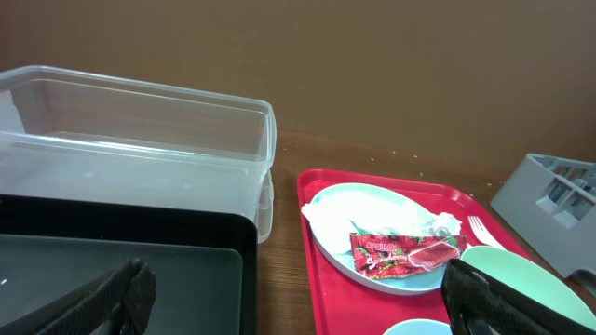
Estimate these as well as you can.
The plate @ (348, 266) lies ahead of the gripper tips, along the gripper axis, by 6.7 inches.
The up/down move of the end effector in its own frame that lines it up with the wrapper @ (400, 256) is 6.2 inches down.
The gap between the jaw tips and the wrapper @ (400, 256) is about 10.5 inches.
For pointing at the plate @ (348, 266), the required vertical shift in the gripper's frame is down.
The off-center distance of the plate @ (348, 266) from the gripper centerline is 2.1 inches right.
